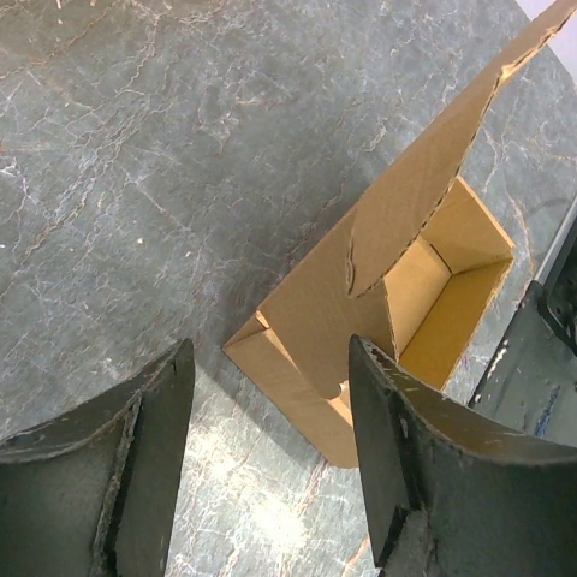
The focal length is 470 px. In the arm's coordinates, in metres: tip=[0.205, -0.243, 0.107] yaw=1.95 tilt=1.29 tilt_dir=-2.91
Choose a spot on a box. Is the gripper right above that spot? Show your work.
Box: at (406, 273)
Where the gripper would land: (182, 397)
Offset right in the image ≈ 0.146 m
Offset up in the image ≈ 0.090 m
Image right, in the arm's axes = (cos(yaw), sin(yaw)) = (cos(1.95), sin(1.95)) = (-0.370, 0.929)
Image up, in the arm's axes = (-sin(yaw), cos(yaw)) = (-0.929, -0.370)
Move = offset right × image right + offset up × image up = 0.146 × (-0.370, 0.929) + 0.090 × (-0.929, -0.370) = (-0.138, 0.102) m
Goal = tip + move = (0.205, -0.243) + (-0.138, 0.102) = (0.067, -0.141) m
Length of the move = √((-0.138)² + 0.102²) = 0.172 m
Lined up (within 0.02 m)? 0.172 ≥ 0.02, so no
